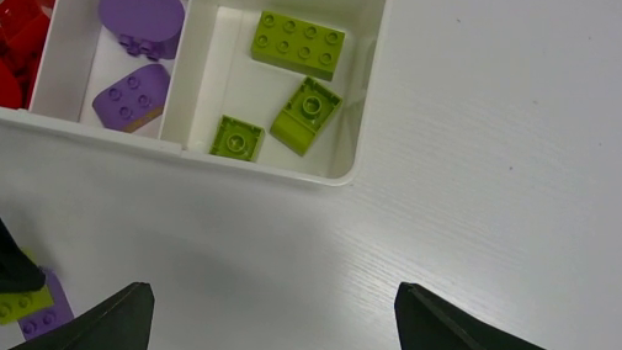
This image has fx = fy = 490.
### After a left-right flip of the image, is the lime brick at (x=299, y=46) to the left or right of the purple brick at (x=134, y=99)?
Left

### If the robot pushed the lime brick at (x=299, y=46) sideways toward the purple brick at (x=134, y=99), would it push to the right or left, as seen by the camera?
Left

